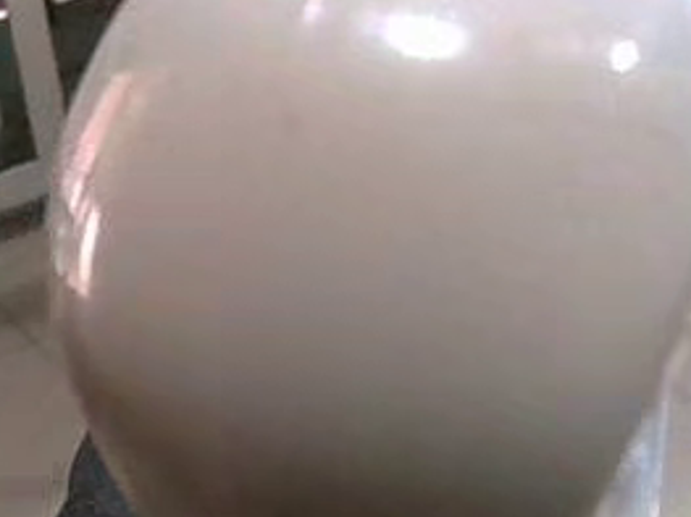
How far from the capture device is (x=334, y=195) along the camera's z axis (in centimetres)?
5.2

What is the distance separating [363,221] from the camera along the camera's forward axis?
0.053 meters

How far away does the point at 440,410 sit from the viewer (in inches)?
2.14

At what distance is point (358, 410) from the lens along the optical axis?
5.4 cm

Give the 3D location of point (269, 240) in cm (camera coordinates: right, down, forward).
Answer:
(-0.4, -0.1, 5.3)

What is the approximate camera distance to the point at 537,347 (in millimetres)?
56

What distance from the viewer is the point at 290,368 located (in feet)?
0.175

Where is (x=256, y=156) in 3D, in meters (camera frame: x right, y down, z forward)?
(-0.004, -0.005, 0.053)

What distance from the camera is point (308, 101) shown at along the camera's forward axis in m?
0.052

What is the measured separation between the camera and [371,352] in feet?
0.175

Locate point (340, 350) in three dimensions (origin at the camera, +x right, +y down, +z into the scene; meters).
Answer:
(0.000, 0.005, 0.053)

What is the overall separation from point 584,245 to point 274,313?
0.016 metres

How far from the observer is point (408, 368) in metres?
0.054
